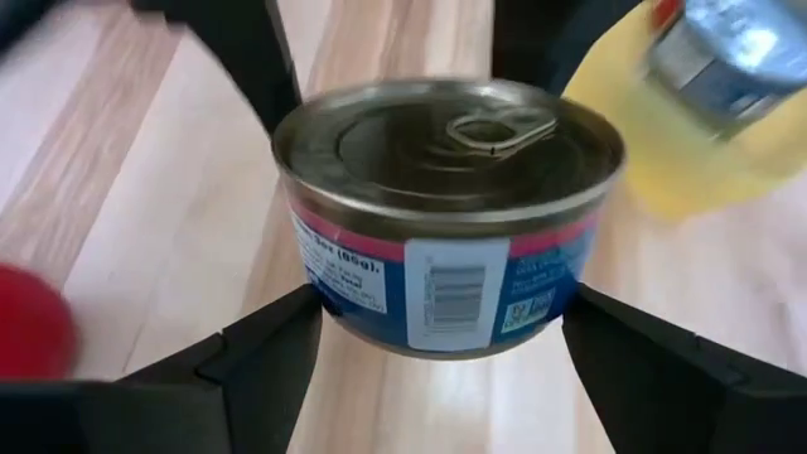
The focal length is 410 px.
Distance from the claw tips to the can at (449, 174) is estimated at 3.8 cm.
